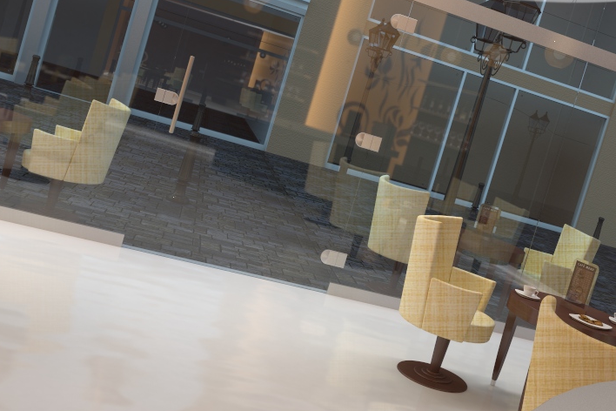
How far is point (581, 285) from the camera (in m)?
5.002
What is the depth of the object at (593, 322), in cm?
474.8
